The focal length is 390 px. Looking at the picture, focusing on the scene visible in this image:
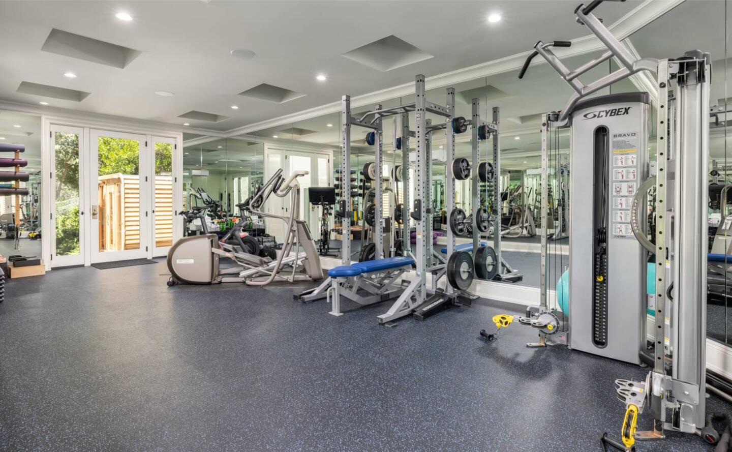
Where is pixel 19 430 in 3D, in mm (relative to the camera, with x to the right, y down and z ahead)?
(-1636, 966, 1844)

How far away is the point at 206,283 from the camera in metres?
5.26

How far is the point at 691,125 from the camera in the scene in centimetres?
172

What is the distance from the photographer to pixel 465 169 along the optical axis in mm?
4012

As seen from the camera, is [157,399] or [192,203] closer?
[157,399]

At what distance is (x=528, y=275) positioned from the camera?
173 inches

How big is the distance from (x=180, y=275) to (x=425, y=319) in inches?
133

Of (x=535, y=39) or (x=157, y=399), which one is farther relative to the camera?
(x=535, y=39)

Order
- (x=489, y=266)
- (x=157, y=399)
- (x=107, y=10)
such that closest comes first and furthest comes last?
(x=157, y=399), (x=107, y=10), (x=489, y=266)

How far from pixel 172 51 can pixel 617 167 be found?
4.18m

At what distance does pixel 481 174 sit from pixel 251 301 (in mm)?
2947

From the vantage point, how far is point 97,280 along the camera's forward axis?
5.54 meters

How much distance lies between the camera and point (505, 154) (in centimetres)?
461

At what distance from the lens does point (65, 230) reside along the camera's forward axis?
21.9 ft

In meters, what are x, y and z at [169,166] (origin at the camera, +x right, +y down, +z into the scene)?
(-3.97, -1.20, 7.88)

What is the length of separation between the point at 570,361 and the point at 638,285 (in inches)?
26.2

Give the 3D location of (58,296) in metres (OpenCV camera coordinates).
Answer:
(-3.62, 0.83, 4.60)

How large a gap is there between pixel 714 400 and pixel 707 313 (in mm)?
468

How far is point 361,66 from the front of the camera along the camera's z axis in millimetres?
4520

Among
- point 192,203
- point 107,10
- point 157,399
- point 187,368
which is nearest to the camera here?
point 157,399

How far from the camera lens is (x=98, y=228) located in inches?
276

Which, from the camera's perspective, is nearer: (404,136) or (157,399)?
(157,399)

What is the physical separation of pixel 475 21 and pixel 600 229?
204 cm
